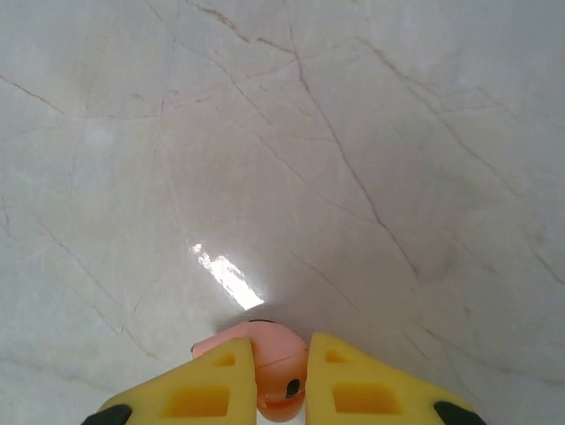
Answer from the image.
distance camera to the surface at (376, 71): 3.5 inches.
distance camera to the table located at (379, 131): 3.6 inches.
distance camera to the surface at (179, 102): 4.1 inches.
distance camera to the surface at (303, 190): 3.8 inches.
